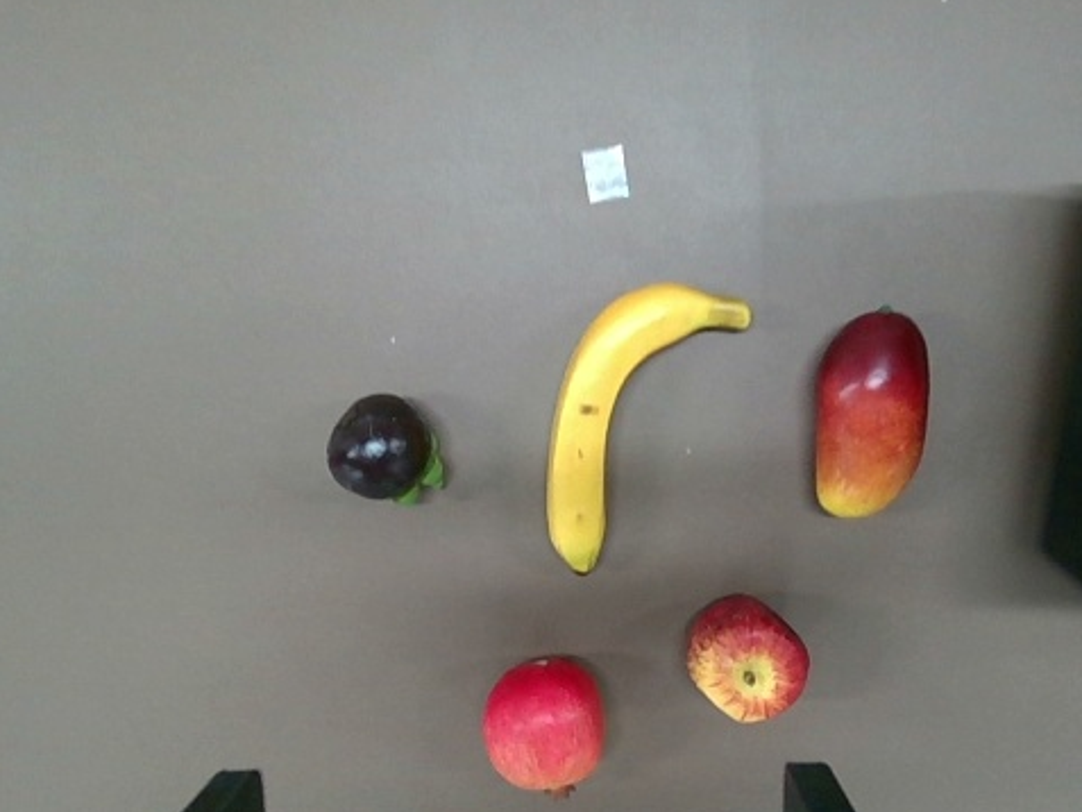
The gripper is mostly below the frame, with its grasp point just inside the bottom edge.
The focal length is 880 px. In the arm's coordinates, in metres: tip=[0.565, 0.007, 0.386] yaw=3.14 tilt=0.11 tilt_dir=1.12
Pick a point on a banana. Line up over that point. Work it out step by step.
Banana: pixel (661, 314)
Spot straight below the gripper: (597, 446)
Gap right in the picture ~ 0.038 m
Gap up in the picture ~ 0.075 m
Picture right, in the arm's axes = (cos(yaw), sin(yaw)) = (cos(3.14), sin(3.14)) = (-1.000, 0.002)
Picture up, in the arm's axes = (-sin(yaw), cos(yaw)) = (-0.002, -1.000)
Move = gap right * picture right + gap up * picture up = 0.038 * (-1.000, 0.002) + 0.075 * (-0.002, -1.000) = (-0.038, -0.075) m
Goal = tip + move = (0.565, 0.007) + (-0.038, -0.075) = (0.527, -0.068) m
Distance to move = sqrt((-0.038)**2 + (-0.075)**2) = 0.084 m
Lined up to begin with (within 0.02 m)? 0.084 >= 0.02, so no
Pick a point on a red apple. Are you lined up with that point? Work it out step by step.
Red apple: pixel (747, 654)
Spot straight below the gripper: (597, 446)
Gap right in the picture ~ 0.086 m
Gap up in the picture ~ -0.119 m
Picture right, in the arm's axes = (cos(yaw), sin(yaw)) = (cos(3.14), sin(3.14)) = (-1.000, 0.002)
Picture up, in the arm's axes = (-sin(yaw), cos(yaw)) = (-0.002, -1.000)
Move = gap right * picture right + gap up * picture up = 0.086 * (-1.000, 0.002) + (-0.119) * (-0.002, -1.000) = (-0.086, 0.119) m
Goal = tip + move = (0.565, 0.007) + (-0.086, 0.119) = (0.479, 0.126) m
Distance to move = sqrt((-0.086)**2 + 0.119**2) = 0.147 m
Lined up (within 0.02 m)? 0.147 >= 0.02, so no
